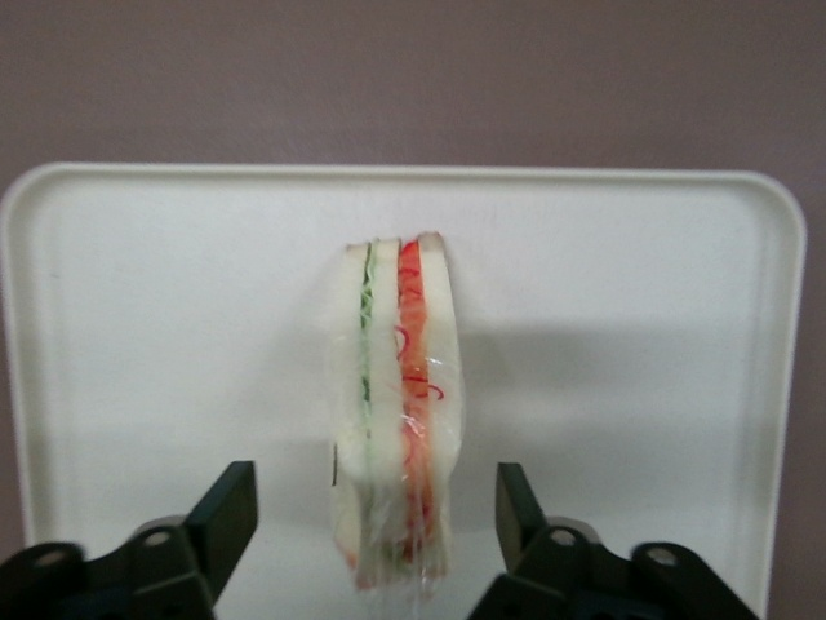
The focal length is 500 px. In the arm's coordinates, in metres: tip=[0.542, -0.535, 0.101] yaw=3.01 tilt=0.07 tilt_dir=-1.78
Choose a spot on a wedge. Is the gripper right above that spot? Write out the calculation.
Wedge: pixel (394, 389)
Going straight down, the gripper lands at: (383, 452)
Error right in the picture ≈ 0.004 m
Error up in the picture ≈ 0.021 m
Picture right, in the arm's axes = (cos(yaw), sin(yaw)) = (cos(3.01), sin(3.01)) = (-0.991, 0.131)
Picture up, in the arm's axes = (-sin(yaw), cos(yaw)) = (-0.131, -0.991)
Move = error right × picture right + error up × picture up = 0.004 × (-0.991, 0.131) + 0.021 × (-0.131, -0.991) = (-0.007, -0.020) m
Target = tip + move = (0.542, -0.535) + (-0.007, -0.020) = (0.535, -0.555) m
Length of the move = √((-0.007)² + (-0.020)²) = 0.021 m
Lined up (within 0.02 m)? 0.021 ≥ 0.02, so no
